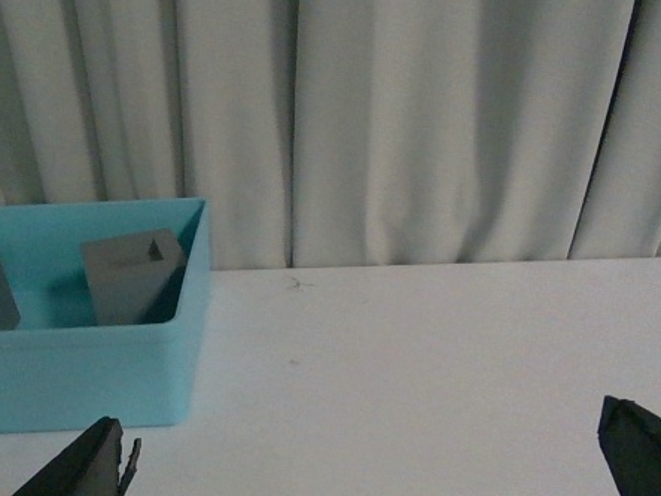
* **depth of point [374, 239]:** 27.0 inches
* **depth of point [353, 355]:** 21.6 inches
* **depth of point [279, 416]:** 18.7 inches
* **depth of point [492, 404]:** 19.5 inches
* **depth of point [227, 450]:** 17.3 inches
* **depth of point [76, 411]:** 17.3 inches
